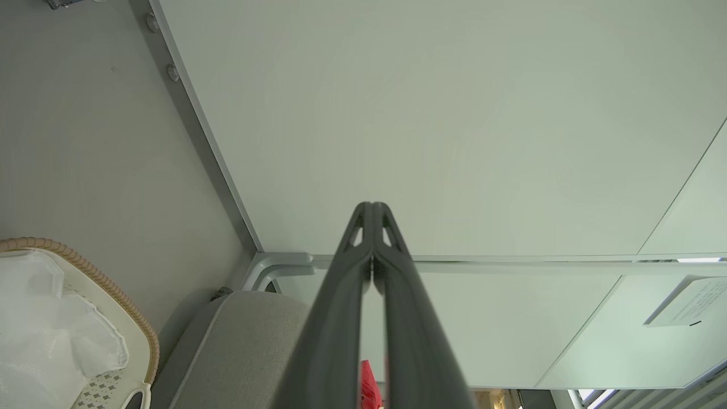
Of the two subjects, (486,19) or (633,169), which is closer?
(486,19)

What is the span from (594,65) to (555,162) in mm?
213

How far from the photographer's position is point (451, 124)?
61.3 cm

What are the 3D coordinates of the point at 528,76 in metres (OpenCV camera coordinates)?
(0.322, -0.274, 0.534)

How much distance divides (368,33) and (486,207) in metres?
0.51

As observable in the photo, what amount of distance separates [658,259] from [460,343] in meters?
0.73

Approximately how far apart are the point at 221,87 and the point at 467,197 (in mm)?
647

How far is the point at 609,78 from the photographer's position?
516 mm

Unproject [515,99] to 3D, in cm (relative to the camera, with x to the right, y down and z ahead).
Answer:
(31.2, -24.0, 56.4)

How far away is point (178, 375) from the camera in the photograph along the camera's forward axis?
21.82 inches

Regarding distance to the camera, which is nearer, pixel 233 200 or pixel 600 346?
pixel 233 200

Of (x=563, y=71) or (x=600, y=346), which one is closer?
(x=563, y=71)

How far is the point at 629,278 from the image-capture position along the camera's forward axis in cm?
84.3

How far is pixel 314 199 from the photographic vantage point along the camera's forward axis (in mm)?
774

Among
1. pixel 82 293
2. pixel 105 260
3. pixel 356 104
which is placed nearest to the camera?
pixel 82 293

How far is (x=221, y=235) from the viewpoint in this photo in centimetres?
75.8

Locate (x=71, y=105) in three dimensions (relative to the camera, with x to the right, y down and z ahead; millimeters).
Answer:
(-435, -164, 383)

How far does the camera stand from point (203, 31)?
21.12 inches

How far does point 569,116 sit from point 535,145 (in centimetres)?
8.3

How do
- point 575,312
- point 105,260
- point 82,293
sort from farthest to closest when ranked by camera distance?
point 575,312 → point 105,260 → point 82,293

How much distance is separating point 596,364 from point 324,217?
137.5cm

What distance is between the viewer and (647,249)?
0.77 meters

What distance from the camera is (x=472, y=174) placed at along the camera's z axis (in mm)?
686
